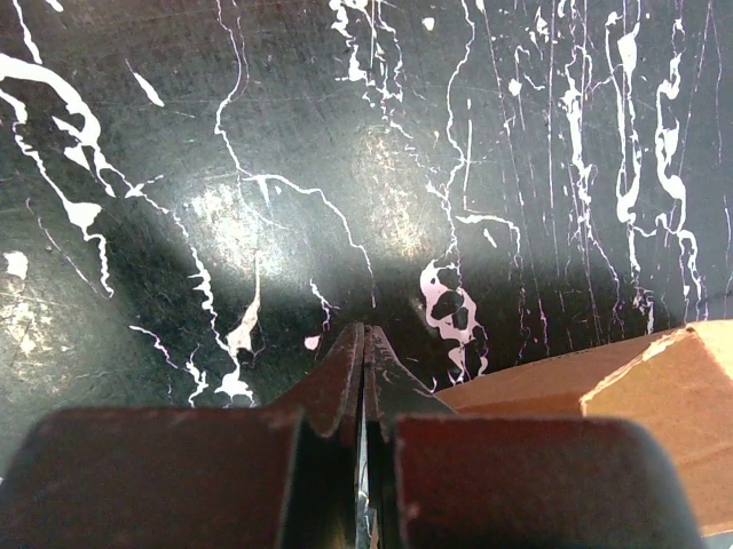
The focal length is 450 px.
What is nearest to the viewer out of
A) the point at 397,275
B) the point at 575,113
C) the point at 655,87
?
the point at 397,275

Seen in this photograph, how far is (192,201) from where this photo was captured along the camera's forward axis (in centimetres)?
13.6

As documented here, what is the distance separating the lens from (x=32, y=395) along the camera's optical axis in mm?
124

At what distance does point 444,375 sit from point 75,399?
0.451 ft

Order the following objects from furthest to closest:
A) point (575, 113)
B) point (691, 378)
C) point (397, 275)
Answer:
1. point (575, 113)
2. point (397, 275)
3. point (691, 378)

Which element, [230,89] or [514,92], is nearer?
[230,89]

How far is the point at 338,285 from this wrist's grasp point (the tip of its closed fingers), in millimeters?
25

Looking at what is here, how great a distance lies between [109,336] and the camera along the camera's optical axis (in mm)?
131

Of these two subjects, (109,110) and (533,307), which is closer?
(109,110)

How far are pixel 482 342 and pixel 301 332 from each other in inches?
3.50

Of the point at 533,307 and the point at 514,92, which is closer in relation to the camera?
the point at 514,92

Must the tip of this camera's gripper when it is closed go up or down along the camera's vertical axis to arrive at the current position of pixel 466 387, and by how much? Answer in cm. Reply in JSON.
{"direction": "down", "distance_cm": 2.7}

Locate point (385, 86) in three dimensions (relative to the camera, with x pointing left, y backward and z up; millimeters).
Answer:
(-6, -161, 70)

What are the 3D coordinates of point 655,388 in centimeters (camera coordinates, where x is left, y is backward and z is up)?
(-8.0, -12.3, -3.1)

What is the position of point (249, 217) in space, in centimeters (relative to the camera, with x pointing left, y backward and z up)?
(3.9, -14.5, 2.0)

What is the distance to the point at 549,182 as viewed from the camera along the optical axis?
0.208m

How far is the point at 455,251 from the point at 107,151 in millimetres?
130

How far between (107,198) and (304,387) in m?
0.083

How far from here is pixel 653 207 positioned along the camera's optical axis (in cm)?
25.2

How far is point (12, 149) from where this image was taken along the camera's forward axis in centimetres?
11.3

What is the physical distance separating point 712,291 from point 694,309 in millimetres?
23

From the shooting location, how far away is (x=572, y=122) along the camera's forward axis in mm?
209

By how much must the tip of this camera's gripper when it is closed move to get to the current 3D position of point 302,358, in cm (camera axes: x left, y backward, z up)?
(2.2, -1.3, -1.0)

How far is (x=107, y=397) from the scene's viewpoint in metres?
0.134

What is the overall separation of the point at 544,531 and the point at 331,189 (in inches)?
5.48

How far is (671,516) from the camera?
0.095 feet

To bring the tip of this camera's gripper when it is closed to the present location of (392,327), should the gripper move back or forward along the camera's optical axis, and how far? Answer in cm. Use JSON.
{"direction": "forward", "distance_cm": 3.0}
